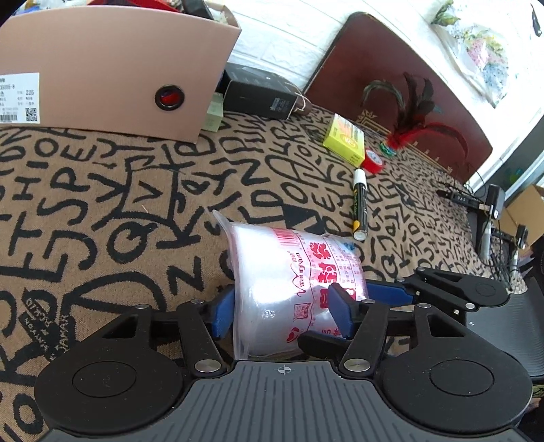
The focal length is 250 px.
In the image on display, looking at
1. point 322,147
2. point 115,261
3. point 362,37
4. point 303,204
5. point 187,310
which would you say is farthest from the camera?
point 362,37

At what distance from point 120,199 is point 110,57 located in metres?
0.117

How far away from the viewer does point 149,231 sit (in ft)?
0.504

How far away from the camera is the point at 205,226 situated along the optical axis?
0.177 m

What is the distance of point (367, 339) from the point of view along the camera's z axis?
7.1 cm

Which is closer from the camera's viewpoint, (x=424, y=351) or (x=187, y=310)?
(x=424, y=351)

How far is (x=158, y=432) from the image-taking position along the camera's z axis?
35 millimetres

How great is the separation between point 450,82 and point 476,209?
14.63 inches

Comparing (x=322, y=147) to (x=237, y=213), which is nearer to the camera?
(x=237, y=213)

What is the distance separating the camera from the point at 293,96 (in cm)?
31.2

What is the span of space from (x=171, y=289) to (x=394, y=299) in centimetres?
15.7

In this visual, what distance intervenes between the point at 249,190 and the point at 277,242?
87 millimetres

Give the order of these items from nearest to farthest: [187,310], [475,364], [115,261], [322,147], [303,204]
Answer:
1. [475,364]
2. [187,310]
3. [115,261]
4. [303,204]
5. [322,147]

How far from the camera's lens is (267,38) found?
0.385m

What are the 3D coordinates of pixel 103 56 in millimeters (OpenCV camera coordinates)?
(-139, -136, 124)

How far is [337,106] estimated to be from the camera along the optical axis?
1.737 feet

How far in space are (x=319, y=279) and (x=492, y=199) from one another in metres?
0.574

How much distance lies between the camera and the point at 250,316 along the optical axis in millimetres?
126

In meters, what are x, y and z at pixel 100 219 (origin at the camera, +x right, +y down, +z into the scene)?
(-0.122, -0.008, 0.139)

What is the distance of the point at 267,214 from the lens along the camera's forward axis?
217 mm

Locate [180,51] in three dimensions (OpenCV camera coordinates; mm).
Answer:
(-78, -137, 147)

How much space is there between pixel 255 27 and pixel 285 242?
443 mm

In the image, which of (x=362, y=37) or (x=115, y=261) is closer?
(x=115, y=261)
